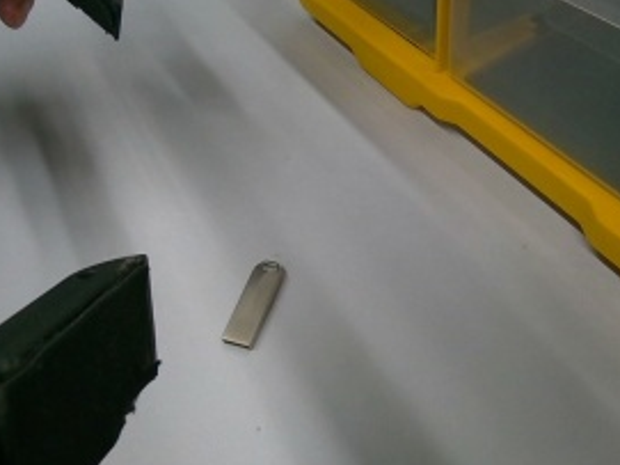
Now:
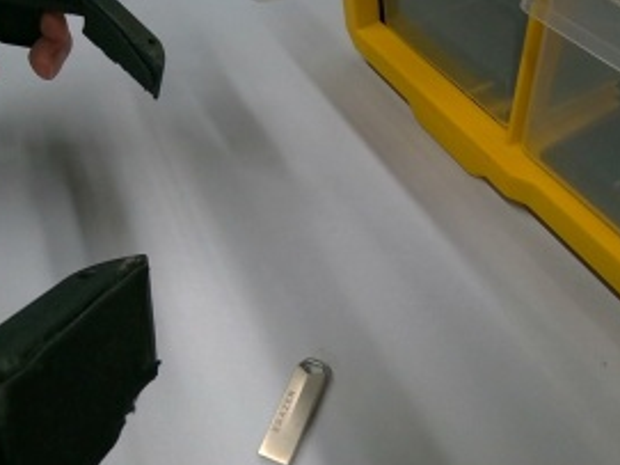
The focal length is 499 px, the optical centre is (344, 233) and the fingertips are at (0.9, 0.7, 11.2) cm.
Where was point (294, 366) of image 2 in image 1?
[252, 268]
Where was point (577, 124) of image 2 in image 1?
[498, 52]
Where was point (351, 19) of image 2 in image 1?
out of view
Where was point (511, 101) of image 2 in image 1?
[437, 33]
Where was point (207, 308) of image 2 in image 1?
[172, 230]
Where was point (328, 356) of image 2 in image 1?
[283, 259]
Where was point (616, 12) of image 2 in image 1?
out of view
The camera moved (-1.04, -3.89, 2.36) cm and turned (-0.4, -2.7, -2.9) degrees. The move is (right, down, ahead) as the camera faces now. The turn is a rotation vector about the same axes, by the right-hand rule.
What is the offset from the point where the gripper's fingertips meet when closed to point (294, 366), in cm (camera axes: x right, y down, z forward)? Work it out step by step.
In image 1: (252, 268)
Lens distortion: small
Without the rotation = (252, 268) rotated by (0.4, 2.7, 2.9) degrees = (275, 260)
Parallax in y = 260 - 366 = -106 px
Pixels from centre = 260 - 233 = 27 px
Depth = (focal length * move down - pixels from centre * move ahead) / parallax = (499 * (-3.89) - 27 * 2.36) / (-106) = (-1941.11 - 63.72) / (-106) = -2004.83 / (-106) = 18.9 cm
Right of the camera = (x - centre x) * depth / focal length = (294 - 344) * 18.9 / 499 = -1.9 cm
Down from the camera = (y - centre y) * depth / focal length = (366 - 233) * 18.9 / 499 = 5.0 cm
Offset = (right, down, depth) - fingertips = (-1.9, 5.0, 18.9) - (0.9, 0.7, 11.2) = (-2.8, 4.3, 7.7) cm
If I closed now, would that point be between the fingertips? no
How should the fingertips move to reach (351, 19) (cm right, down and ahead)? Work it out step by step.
In image 1: out of view, so can't triangulate
Depth by eye ~ 29.0 cm
Right of the camera = (x - centre x) * depth / focal length = (351 - 344) * 29.0 / 499 = 0.4 cm
Down from the camera = (y - centre y) * depth / focal length = (19 - 233) * 29.0 / 499 = -12.4 cm
Offset = (right, down, depth) - fingertips = (0.4, -12.4, 29.0) - (0.9, 0.7, 11.2) = (-0.5, -13.1, 17.8) cm
If I closed now, would that point be between the fingertips? no
